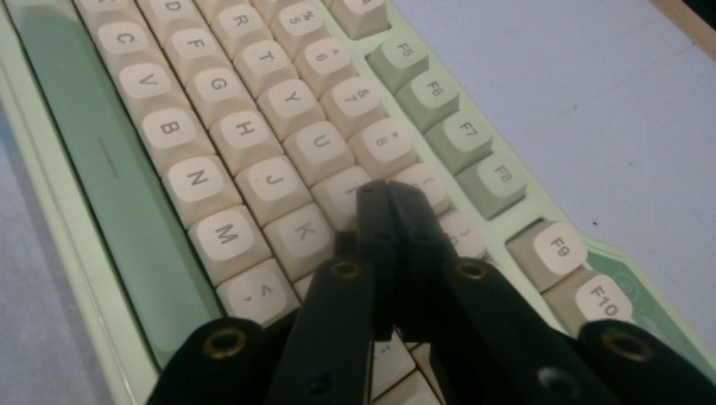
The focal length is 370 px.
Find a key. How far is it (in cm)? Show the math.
Pixel: (227, 238)
Edge pixels: (199, 257), (258, 227)
Size in the image = sqrt((258 - 199)^2 + (257 - 227)^2) = 66 px
True size ≈ 1.7 cm
Distance from the camera = focal length * true size / size in the image = 370 * 1.7 / 66 = 9.5 cm
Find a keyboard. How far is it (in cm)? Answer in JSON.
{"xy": [237, 107], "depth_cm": 11.6}
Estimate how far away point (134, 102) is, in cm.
10.9
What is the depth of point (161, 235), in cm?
9.6
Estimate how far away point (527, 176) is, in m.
0.129
